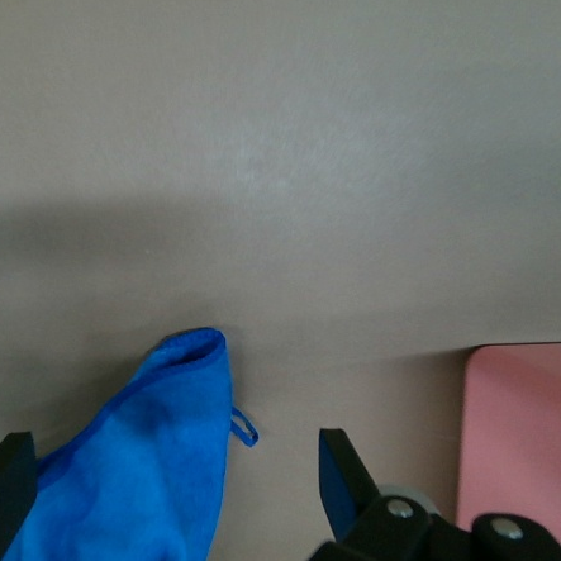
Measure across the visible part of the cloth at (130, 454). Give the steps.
Physical size ≈ 8.0 cm
Opposite edges: (80, 433), (222, 494)
Apparent size = √((222 - 80)² + (494 - 433)²) = 155 px
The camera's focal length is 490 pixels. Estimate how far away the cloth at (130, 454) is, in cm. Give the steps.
Depth = focal length · physical size / apparent size = 490 · 8.0 / 155 = 25.3 cm
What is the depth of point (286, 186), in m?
0.256
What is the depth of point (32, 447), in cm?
14.8
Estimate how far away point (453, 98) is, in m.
0.254
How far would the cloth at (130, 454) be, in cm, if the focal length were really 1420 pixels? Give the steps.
Depth = focal length · physical size / apparent size = 1420 · 8.0 / 155 = 73.3 cm
